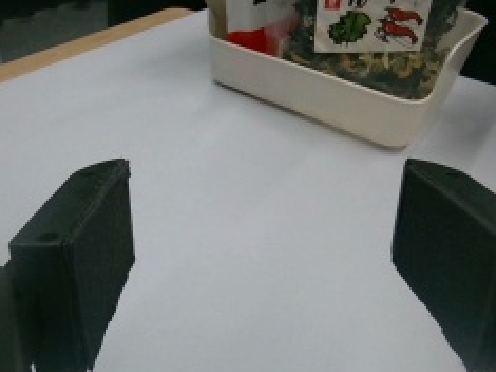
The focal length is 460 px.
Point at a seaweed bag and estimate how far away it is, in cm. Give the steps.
Location: (353, 17)
Endpoints: (226, 29), (448, 29)
Span in pixels = 448 − 226 = 222 px
True span ≈ 19.2 cm
Distance from the camera = focal length × true span ÷ span in pixels = 460 × 19.2 ÷ 222 = 39.8 cm
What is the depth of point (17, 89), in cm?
43.1
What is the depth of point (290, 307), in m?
0.26
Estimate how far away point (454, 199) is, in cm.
8.3
